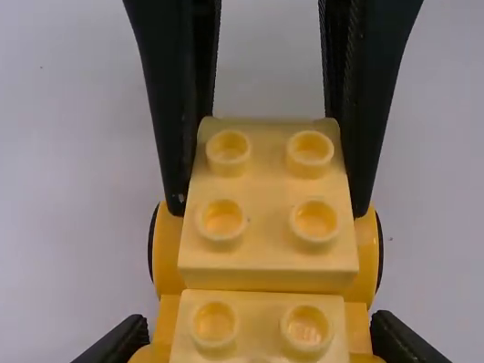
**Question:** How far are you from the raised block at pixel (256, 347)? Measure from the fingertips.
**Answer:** approximately 3.4 centimetres

